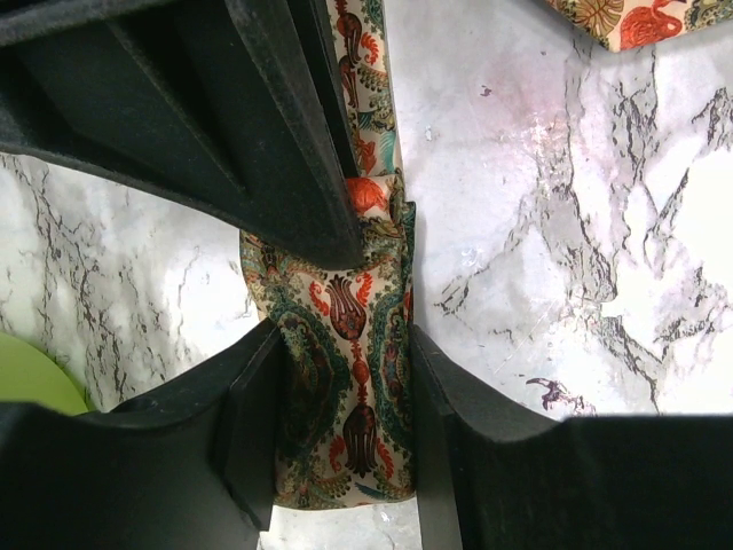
[request] Of the spot at pixel (501, 206) and the spot at pixel (92, 96), which has the smaller depth? Tell me briefly.
[reply] That's the spot at pixel (92, 96).
[request] Which has the lower depth value, the spot at pixel (249, 316) or the spot at pixel (389, 214)? Tell me briefly.
[reply] The spot at pixel (389, 214), by the look of it.
[request] What's the range from the camera to the spot at pixel (406, 525)? Tell me briefly.
[reply] The depth is 157 mm.
